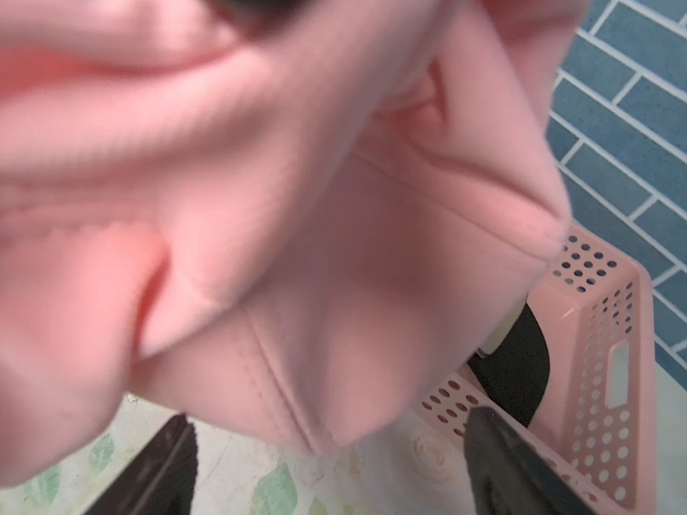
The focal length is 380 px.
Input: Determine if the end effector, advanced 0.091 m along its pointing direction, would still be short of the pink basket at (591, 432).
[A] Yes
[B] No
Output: [A] Yes
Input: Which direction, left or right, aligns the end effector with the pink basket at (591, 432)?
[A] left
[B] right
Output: [B] right
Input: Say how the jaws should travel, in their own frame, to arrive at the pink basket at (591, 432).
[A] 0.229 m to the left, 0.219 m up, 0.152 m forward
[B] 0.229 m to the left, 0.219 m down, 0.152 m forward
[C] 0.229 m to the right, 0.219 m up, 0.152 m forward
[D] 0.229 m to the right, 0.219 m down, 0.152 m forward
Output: [D] 0.229 m to the right, 0.219 m down, 0.152 m forward
